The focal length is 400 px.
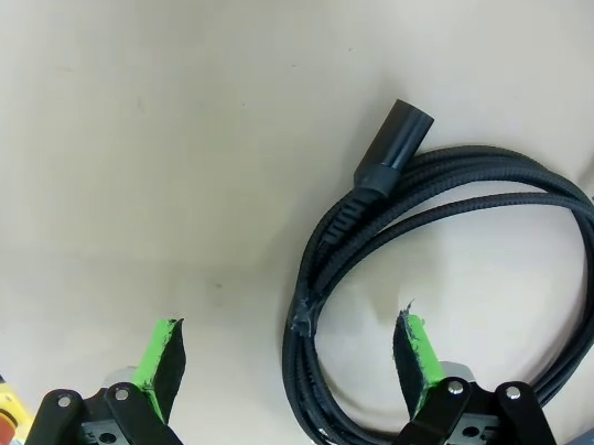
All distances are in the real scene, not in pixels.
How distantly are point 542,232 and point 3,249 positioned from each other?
247mm

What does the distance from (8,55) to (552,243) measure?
25.1 cm

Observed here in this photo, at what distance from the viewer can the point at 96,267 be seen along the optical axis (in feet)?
0.507

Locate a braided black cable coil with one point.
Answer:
[457,174]

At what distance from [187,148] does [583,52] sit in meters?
0.170

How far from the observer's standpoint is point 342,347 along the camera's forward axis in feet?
0.555

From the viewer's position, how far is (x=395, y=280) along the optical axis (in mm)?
159

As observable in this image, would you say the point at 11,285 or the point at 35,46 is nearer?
the point at 35,46

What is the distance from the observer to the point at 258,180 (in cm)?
14.4

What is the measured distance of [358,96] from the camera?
135 millimetres

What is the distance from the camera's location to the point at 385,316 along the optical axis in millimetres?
165

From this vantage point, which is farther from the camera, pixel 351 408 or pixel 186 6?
pixel 351 408

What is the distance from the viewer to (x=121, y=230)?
14.9 cm

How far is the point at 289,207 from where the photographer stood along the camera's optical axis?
0.486 ft

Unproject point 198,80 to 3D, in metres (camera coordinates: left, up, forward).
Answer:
(0.035, 0.050, 0.132)

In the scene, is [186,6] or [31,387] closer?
[186,6]

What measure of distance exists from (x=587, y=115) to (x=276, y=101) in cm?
13.5

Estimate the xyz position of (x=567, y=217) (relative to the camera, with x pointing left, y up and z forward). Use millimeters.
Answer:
(-123, 2, 152)
